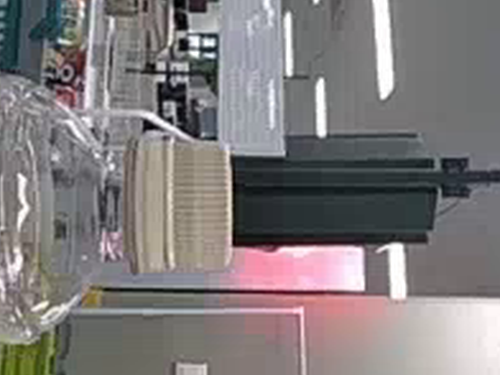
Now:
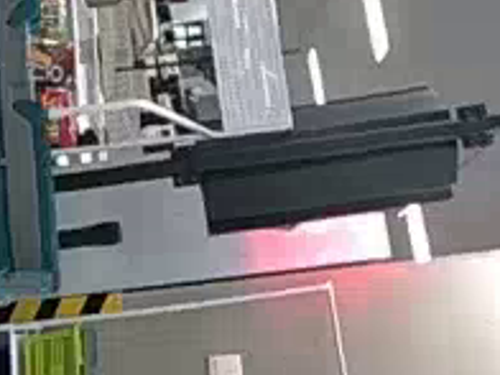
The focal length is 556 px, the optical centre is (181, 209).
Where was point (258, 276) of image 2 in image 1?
[237, 293]
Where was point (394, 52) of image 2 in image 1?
[398, 93]
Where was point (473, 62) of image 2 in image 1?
[470, 114]
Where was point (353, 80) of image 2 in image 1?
[356, 113]
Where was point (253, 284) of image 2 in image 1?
[231, 299]
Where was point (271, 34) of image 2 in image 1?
[276, 64]
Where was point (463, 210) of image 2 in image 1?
[442, 255]
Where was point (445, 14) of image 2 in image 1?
[450, 63]
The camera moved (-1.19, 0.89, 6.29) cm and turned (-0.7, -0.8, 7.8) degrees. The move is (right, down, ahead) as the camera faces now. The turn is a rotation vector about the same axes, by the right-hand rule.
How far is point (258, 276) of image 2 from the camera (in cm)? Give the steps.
Same point in image 1: (237, 293)
Lens distortion: small
With the camera's turn undone = (237, 293) rotated by (0.7, 0.8, -7.8) degrees = (255, 277)
Shift in x = 255 - 258 = -3 px, too small to triangulate
Depth: about 220.6 cm
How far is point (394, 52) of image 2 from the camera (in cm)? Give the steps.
Same point in image 1: (398, 93)
Lens distortion: small
With the camera's turn undone = (398, 93) rotated by (0.7, 0.8, -7.8) degrees = (389, 56)
Shift in x = 389 - 394 = -5 px, too small to triangulate
Depth: about 420.9 cm
